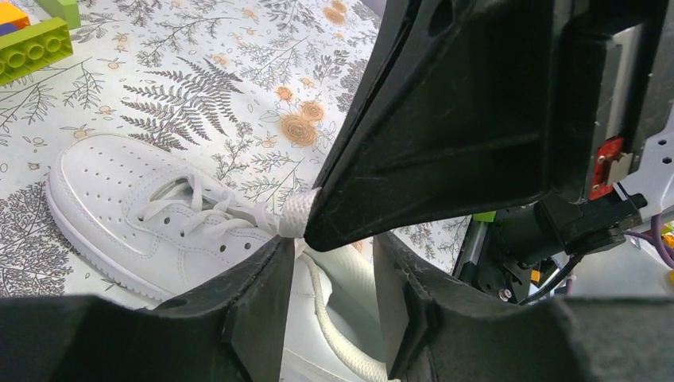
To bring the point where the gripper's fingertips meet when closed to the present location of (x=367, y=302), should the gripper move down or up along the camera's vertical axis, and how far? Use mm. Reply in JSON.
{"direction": "down", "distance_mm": 55}

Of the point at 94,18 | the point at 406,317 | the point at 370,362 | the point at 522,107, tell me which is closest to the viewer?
the point at 406,317

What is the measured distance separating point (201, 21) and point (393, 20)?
0.393 metres

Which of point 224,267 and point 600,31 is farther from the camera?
point 224,267

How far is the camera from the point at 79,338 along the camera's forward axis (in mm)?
30

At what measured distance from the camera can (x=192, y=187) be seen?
0.711ft

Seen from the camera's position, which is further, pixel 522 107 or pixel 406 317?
pixel 522 107

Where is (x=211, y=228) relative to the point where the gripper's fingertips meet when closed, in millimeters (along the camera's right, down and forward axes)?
(-68, 0, 40)

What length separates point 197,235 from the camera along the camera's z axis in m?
0.194

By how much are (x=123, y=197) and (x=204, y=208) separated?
0.048m

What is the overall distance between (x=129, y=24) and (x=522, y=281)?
0.529 m

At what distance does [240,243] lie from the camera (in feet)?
0.621

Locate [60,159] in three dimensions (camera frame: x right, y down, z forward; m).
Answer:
(-0.175, -0.022, 0.212)

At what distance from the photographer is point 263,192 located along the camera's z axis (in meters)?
0.326

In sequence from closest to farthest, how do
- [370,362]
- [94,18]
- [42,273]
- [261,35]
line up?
[370,362] → [42,273] → [94,18] → [261,35]

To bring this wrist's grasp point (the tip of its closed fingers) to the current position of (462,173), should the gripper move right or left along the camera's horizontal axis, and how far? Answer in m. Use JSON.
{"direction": "right", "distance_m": 0.043}

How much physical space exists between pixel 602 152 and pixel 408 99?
54 millimetres

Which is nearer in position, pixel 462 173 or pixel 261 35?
pixel 462 173

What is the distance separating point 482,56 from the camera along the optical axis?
0.090 metres

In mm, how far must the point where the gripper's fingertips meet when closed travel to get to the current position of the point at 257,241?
57

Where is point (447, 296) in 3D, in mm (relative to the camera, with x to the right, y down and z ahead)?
(24, 23, 76)

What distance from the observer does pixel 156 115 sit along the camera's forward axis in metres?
0.316

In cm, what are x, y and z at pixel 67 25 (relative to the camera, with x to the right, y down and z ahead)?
(-23.2, -14.4, 28.9)

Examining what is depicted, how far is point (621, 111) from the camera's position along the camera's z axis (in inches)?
3.39

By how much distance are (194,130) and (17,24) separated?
5.91 inches

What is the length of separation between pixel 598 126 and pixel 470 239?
1.189 ft

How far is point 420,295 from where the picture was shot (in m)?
0.076
